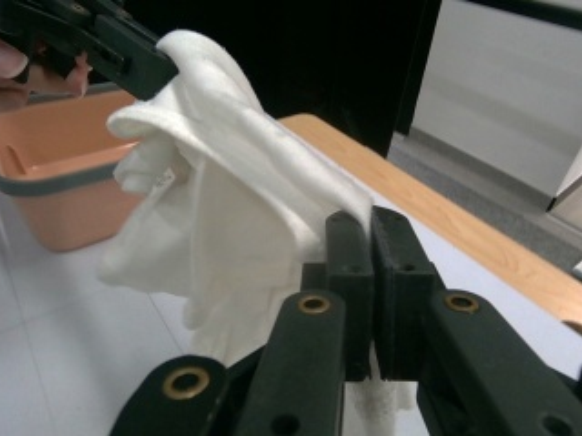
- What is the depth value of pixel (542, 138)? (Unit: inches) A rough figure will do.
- 58 in
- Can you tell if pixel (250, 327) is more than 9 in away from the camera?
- nope
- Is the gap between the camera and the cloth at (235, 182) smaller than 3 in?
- nope
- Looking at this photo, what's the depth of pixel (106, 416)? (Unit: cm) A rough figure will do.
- 29 cm
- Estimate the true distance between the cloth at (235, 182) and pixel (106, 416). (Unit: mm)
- 244 mm
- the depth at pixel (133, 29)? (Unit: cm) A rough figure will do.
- 19 cm
